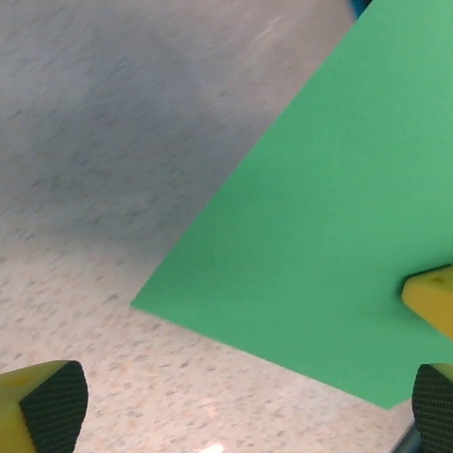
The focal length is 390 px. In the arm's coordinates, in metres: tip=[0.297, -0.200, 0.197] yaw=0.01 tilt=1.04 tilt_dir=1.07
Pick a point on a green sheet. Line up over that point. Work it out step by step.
Green sheet: pixel (393, 172)
Where the gripper would land: (47, 386)
Gap right in the picture ≈ 0.061 m
Gap up in the picture ≈ 0.076 m
Picture right, in the arm's axes = (cos(yaw), sin(yaw)) = (cos(0.01), sin(0.01)) = (1.000, 0.010)
Picture up, in the arm's axes = (-sin(yaw), cos(yaw)) = (-0.010, 1.000)
Move = gap right · picture right + gap up · picture up = 0.061 · (1.000, 0.010) + 0.076 · (-0.010, 1.000) = (0.060, 0.077) m
Target = tip + move = (0.297, -0.200) + (0.060, 0.077) = (0.357, -0.123) m
Length of the move = √(0.060² + 0.077²) = 0.098 m
Lined up to begin with (within 0.02 m)? 0.098 ≥ 0.02, so no
